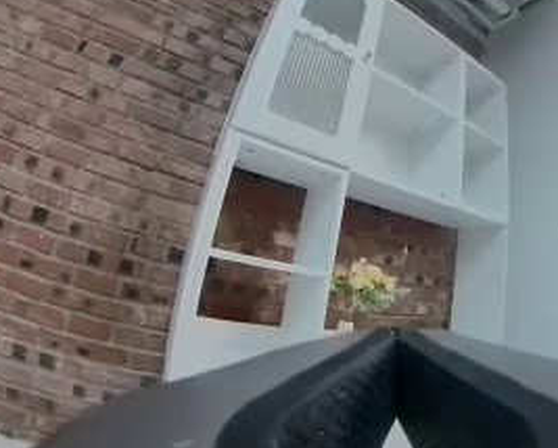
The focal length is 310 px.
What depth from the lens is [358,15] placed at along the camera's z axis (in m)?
0.768

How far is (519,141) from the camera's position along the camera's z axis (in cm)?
116.9

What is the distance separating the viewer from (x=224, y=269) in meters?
0.933

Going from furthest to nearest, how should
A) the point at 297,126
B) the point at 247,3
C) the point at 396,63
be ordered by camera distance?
the point at 396,63 > the point at 247,3 > the point at 297,126

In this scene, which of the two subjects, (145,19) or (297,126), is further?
(145,19)

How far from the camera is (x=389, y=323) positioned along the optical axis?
110.1 centimetres

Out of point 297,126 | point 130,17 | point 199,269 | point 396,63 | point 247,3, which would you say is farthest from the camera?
point 396,63

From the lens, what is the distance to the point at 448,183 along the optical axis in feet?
2.888

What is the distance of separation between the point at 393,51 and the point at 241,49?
22.09 inches

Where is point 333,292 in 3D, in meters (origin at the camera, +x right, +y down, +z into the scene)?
(0.155, 0.206, 0.949)

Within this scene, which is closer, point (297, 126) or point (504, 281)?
point (297, 126)

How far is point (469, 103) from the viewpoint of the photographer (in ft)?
3.791

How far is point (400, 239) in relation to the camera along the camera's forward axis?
1140mm

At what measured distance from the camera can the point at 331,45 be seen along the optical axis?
0.722m

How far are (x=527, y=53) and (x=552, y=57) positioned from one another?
0.181 metres

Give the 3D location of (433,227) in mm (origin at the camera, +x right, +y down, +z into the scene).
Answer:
(628, 28, 1201)

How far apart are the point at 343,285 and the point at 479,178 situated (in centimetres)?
70.0

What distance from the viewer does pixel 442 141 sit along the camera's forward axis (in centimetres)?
93.8

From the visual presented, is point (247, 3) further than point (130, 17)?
Yes

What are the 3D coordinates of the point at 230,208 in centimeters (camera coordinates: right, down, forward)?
(-13.7, -4.3, 93.7)

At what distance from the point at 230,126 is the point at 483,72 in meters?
1.012

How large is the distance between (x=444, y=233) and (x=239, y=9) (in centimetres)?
119.2
